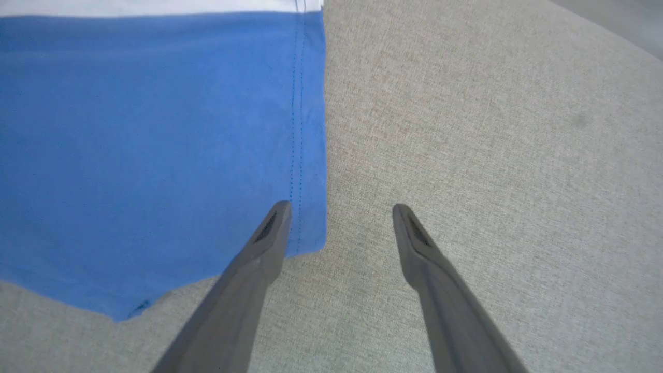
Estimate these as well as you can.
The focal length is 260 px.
[request] The garment at <155, 129> and the spot at <483, 133>: which of them is farther from the lens?
a) the spot at <483, 133> b) the garment at <155, 129>
[reply] a
[request] The spot at <350, 43> and the spot at <226, 220>: which of them is farther from the lens?
a) the spot at <226, 220> b) the spot at <350, 43>
[reply] b
[request] How far does the garment at <155, 129> sit from the spot at <226, 220>?
a) 1.7 in b) 2.5 in
[reply] b
[request] Estimate the camera's range to the spot at <273, 169>.
a) 8.4 in b) 5.4 in
[reply] b
[request] If you measured straight from the spot at <366, 342> to the spot at <483, 133> with a ruler, what would you get?
a) 5.8 in b) 1.7 in c) 10.8 in d) 3.2 in
[reply] a
[request] Report the depth value at the spot at <514, 282>.
a) 12.8 in b) 6.0 in
[reply] b
